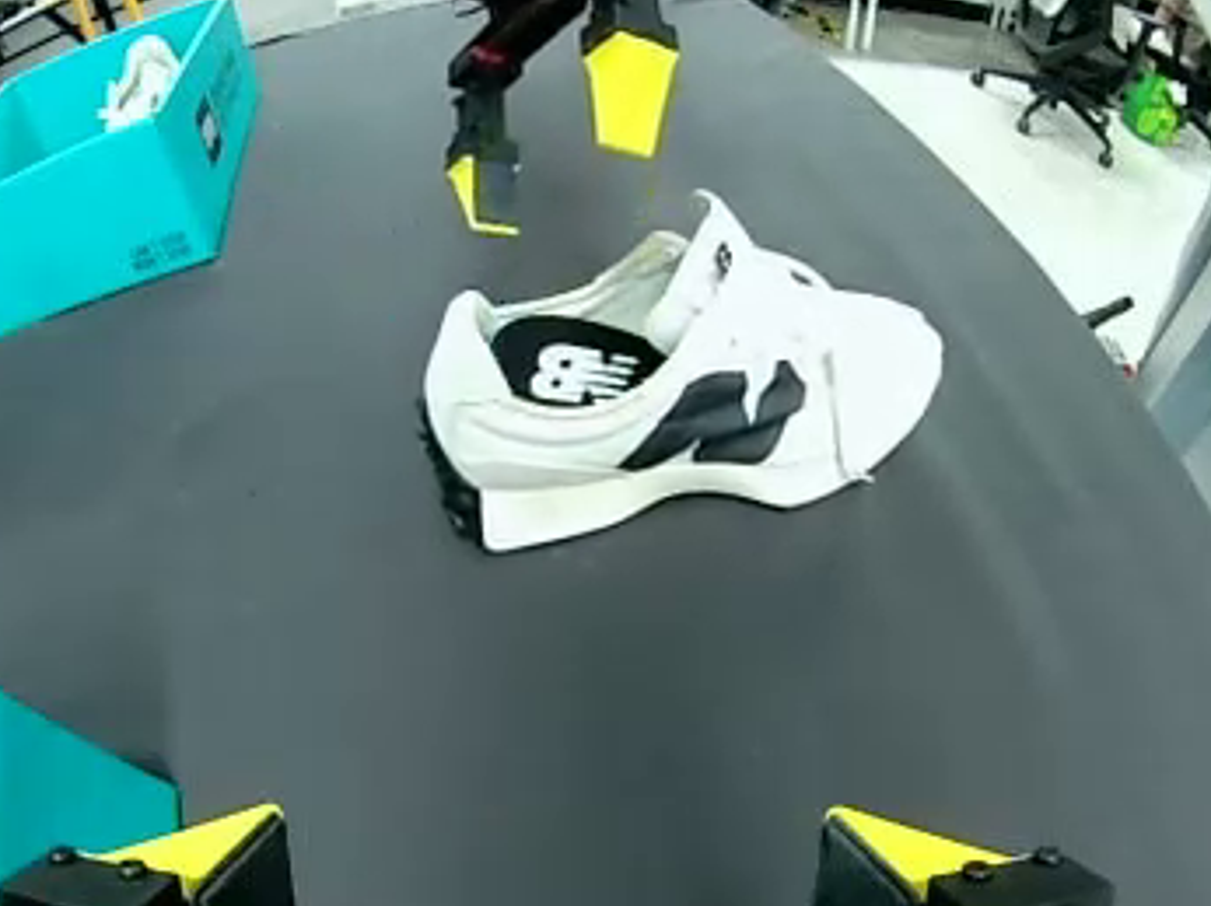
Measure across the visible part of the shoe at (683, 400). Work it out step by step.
Real size ≈ 12.8 cm
Edge pixels: (658, 233), (698, 492)
Apparent size = √((698 − 658)² + (492 − 233)²) = 262 px
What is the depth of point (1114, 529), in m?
0.360
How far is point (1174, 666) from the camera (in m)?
0.313
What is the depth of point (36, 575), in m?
0.372
